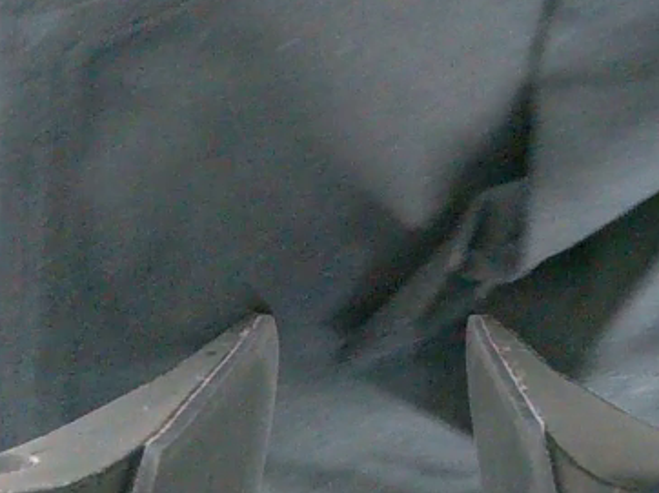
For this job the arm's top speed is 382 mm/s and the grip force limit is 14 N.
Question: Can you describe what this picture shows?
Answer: A blurry close-up shows dark, grey-blue fabric with folds and shadows, with two grey gripper fingers reaching in from the bottom corners.

Question: Which is closest to the camera between the spot at x=206, y=366 and the spot at x=587, y=211?
Answer: Closer: the spot at x=206, y=366

Question: Tell me the distance from the viewpoint to the spot at x=567, y=190.
Answer: Approximately 13.0 cm.

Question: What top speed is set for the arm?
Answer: 382 mm/s

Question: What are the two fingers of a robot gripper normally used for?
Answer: Gripping and holding objects

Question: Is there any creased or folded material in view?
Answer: Yes, there is.

